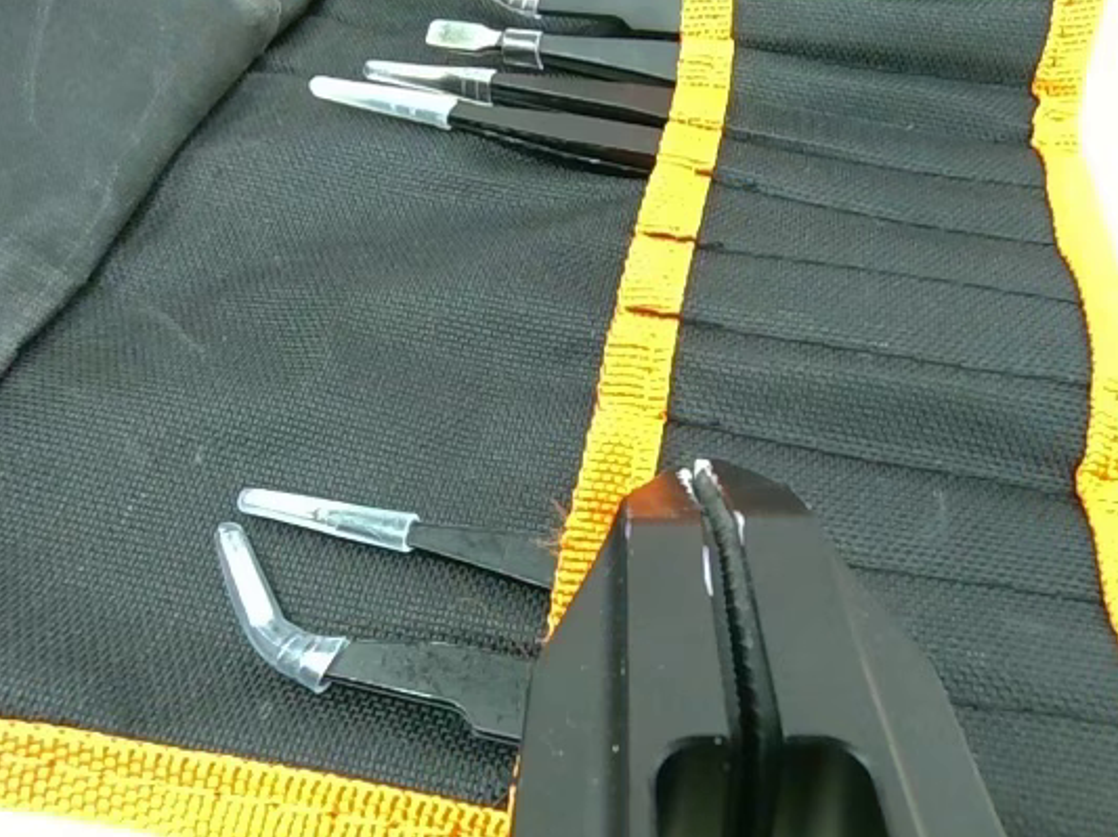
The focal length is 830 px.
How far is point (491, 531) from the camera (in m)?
0.108
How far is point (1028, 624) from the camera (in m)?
0.100
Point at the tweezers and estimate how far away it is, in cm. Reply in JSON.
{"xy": [600, 143], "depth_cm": 14.4}
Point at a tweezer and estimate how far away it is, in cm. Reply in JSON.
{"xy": [619, 101], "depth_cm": 14.6}
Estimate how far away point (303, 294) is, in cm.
12.8
